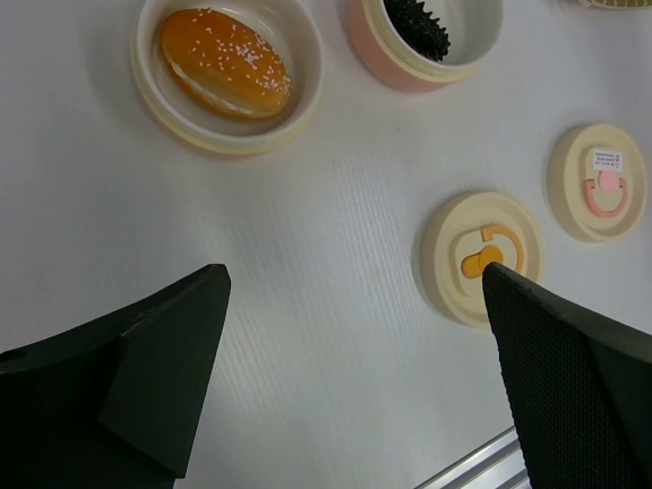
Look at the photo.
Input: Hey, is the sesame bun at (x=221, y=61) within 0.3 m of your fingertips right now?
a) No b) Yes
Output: b) Yes
